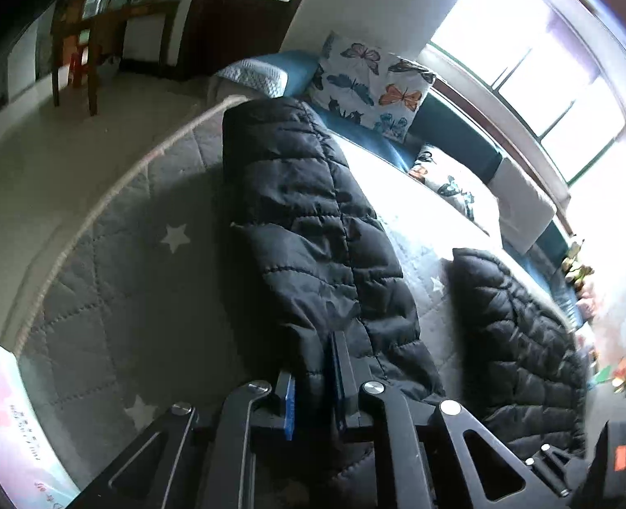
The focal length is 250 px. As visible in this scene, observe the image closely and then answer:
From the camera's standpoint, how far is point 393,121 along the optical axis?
1255mm

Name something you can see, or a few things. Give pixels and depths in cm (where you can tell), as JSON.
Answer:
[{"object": "black puffer jacket", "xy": [316, 233], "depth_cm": 14.8}, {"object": "grey quilted bedcover", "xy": [123, 274], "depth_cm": 13.8}, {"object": "bright window", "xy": [533, 69]}, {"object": "wooden chair", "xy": [82, 44]}]

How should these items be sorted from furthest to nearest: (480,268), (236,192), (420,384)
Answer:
(480,268)
(236,192)
(420,384)

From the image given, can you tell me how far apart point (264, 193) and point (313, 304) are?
75 mm

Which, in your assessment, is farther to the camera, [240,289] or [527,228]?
[527,228]

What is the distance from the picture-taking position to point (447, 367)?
21.8 cm

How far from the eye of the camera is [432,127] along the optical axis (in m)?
1.276

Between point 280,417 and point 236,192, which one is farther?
point 236,192

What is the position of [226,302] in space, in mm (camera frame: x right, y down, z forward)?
(-58, 32, 158)

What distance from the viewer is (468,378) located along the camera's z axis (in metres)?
0.215

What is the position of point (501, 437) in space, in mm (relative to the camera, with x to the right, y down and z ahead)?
(197, 186, 152)

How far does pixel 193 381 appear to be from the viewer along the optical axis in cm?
12.3

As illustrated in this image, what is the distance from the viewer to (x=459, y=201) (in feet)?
3.357

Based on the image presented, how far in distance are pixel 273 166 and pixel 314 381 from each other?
134 millimetres

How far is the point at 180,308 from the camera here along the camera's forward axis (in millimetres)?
143

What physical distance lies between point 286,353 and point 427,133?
1604 millimetres

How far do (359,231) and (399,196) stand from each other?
0.217 m

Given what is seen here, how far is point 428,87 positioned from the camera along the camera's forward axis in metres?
1.088
